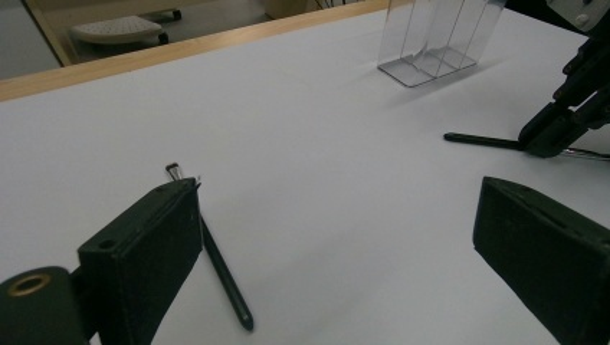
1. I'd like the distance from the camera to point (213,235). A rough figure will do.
216 millimetres
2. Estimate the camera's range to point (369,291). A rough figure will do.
192 millimetres
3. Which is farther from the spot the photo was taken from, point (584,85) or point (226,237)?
point (584,85)
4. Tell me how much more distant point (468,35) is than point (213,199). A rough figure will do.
105 millimetres
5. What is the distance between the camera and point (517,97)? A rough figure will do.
346 millimetres
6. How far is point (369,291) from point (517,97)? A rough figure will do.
296 millimetres
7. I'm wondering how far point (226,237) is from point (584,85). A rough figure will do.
303 millimetres
